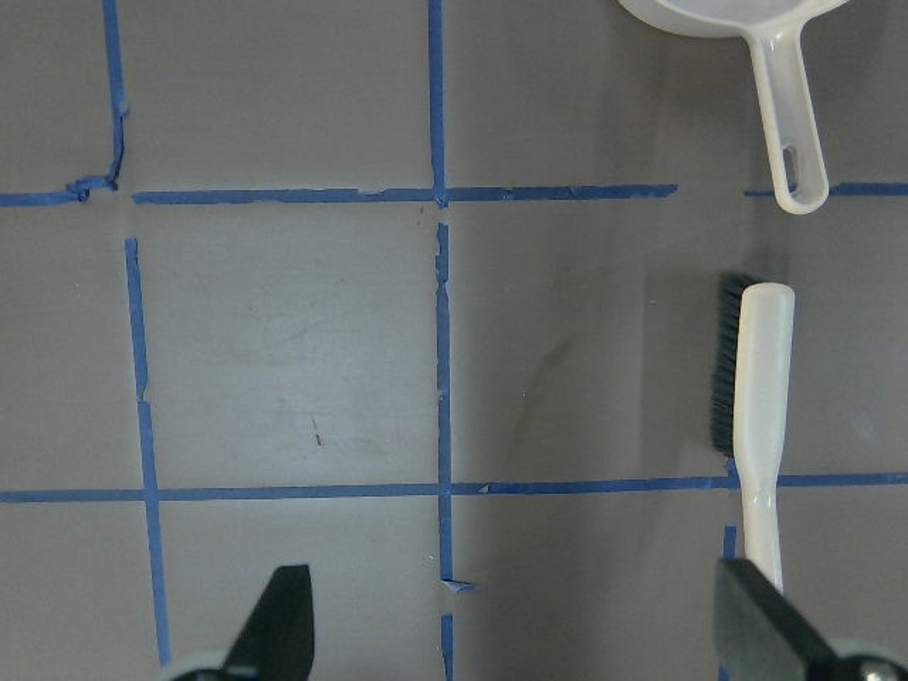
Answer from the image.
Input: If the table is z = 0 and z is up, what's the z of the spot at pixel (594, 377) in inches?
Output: Around 0.0 in.
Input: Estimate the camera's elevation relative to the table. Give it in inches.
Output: Around 20.5 in.
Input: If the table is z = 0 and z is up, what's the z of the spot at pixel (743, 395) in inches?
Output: Around 1.3 in.
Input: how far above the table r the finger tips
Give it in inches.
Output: Around 14.6 in.
